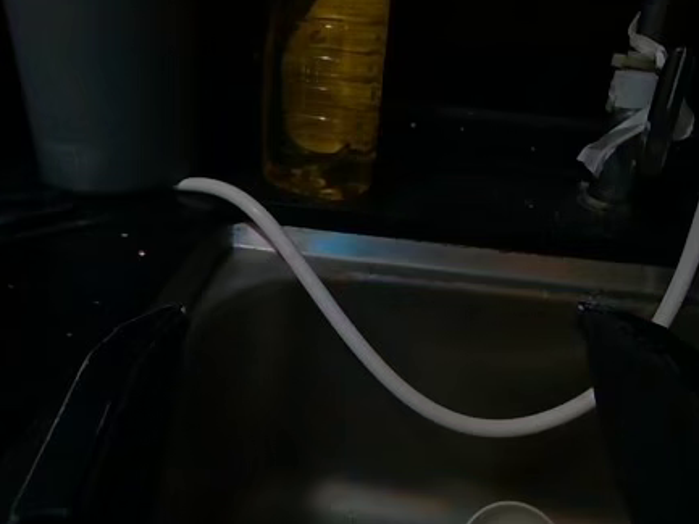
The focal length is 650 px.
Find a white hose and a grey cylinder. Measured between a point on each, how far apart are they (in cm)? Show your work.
White hose: at (347, 334), depth ≈ 40.4 cm
Grey cylinder: at (87, 28), depth ≈ 38.3 cm
Difference in the image plane ≈ 24.0 cm
Depth difference = 40.4 − 38.3 = 2.1 cm
Total distance = √(difference in the image plane² + depth difference²) = √(24.0² + 2.1²) = 24.1 cm
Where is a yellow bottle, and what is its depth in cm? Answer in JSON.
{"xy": [326, 62], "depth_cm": 43.7}
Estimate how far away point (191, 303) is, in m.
0.37
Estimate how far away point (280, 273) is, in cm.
41.5
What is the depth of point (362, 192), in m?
0.46
